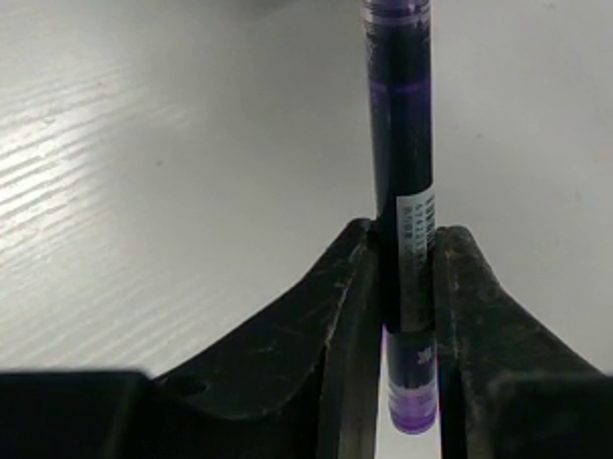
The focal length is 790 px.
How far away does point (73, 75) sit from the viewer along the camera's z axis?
303 mm

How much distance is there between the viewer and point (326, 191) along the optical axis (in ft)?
1.095

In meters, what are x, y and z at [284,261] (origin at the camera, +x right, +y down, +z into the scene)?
(-0.008, 0.012, 0.314)

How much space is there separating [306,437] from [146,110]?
0.256 m

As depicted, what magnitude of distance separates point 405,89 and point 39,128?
208mm

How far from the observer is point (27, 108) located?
0.292 m

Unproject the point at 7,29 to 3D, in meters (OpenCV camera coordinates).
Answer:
(-0.106, -0.072, 0.298)

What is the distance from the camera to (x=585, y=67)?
17.57 inches

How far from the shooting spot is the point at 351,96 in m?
0.359

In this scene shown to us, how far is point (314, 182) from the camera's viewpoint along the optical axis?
1.092ft

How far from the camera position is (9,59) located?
0.967 ft

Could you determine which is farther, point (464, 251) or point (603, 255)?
point (603, 255)

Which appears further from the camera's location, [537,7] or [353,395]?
[537,7]

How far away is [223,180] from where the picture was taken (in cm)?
31.5

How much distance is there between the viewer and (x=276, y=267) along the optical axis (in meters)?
0.312

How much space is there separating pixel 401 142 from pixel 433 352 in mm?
45

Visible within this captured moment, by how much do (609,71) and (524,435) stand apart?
468mm

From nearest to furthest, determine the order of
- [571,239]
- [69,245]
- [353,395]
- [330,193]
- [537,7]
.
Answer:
[353,395], [69,245], [330,193], [571,239], [537,7]

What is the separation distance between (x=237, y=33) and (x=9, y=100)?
9.8cm

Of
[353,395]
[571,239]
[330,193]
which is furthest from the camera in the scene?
[571,239]

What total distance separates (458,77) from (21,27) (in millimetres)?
202

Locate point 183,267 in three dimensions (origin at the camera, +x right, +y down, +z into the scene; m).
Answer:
(-0.043, 0.013, 0.296)

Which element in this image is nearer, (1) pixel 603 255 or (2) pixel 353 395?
(2) pixel 353 395
